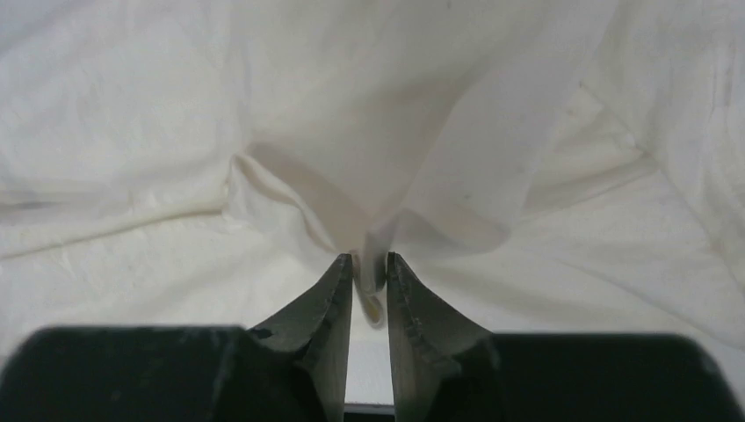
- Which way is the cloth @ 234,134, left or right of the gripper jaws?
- Left.
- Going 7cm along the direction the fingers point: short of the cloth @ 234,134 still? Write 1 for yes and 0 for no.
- 1
